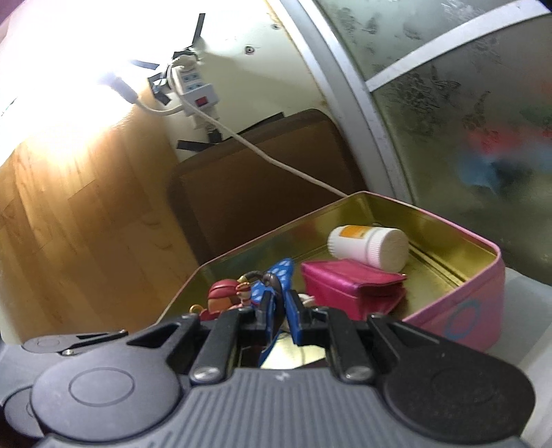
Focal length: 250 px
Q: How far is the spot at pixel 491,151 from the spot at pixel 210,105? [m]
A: 0.455 m
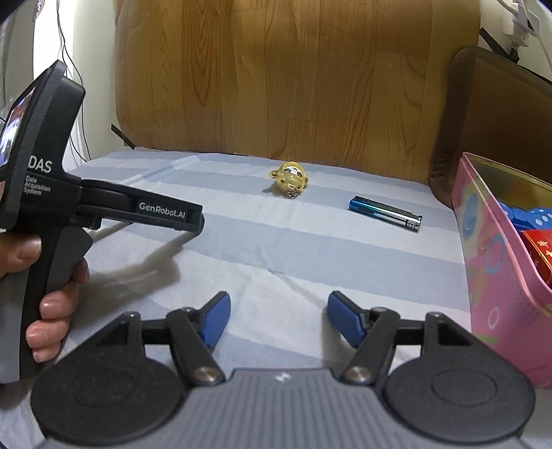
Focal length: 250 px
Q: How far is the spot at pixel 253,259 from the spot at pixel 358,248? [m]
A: 0.089 m
